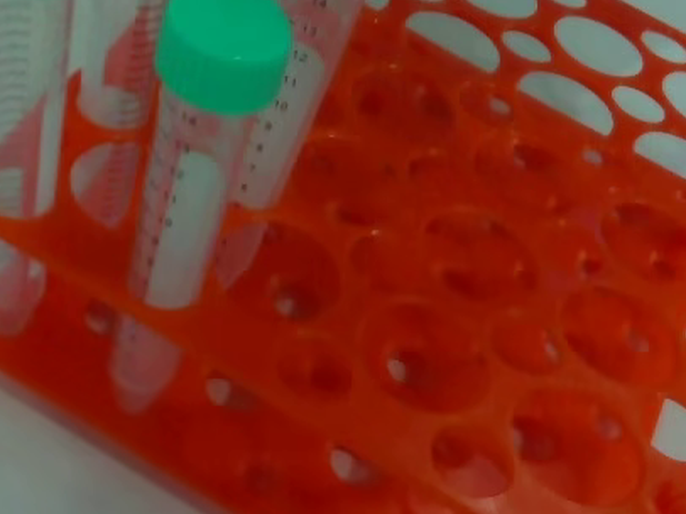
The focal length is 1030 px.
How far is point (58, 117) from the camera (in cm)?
18.4
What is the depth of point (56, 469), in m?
0.224
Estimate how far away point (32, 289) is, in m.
0.216
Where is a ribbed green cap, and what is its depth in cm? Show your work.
Position in the image: (223, 38)
Opposite edges: (162, 28), (286, 64)
Span in the image = √((286 - 162)² + (64 - 28)²) = 129 px
Real span ≈ 1.8 cm
Distance from the camera = focal length · real span / span in the image = 1030 · 1.8 / 129 = 14.4 cm
